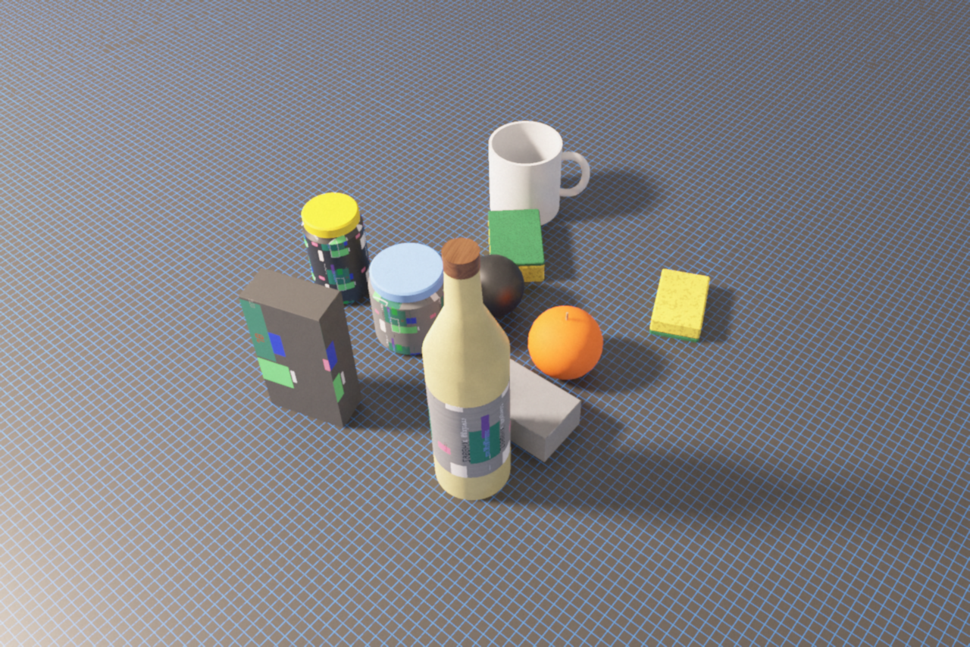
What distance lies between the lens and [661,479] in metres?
0.928

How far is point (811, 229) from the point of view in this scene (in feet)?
3.849

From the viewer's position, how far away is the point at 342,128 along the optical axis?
1.342 m

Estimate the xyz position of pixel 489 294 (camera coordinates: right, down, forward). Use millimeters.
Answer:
(5, -32, 1032)

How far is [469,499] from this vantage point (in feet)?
3.008

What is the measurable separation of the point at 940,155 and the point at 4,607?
4.081ft

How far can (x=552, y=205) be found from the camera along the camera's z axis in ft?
3.872

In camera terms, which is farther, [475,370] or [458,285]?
[475,370]

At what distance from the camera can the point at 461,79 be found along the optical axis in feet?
4.663

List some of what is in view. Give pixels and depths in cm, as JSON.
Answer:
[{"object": "sponge", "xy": [518, 240], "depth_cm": 112.3}, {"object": "jar", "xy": [337, 245], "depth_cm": 102.7}]

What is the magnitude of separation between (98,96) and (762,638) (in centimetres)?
119.7

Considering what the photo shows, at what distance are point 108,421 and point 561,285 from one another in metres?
0.532

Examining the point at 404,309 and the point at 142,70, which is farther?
the point at 142,70

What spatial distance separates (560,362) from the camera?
38.24 inches

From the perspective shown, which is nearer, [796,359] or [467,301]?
[467,301]

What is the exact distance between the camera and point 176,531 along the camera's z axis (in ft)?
2.956

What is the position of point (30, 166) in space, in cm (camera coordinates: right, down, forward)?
(-63.5, -22.0, 129.8)

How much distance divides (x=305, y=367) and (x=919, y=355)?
0.669 metres
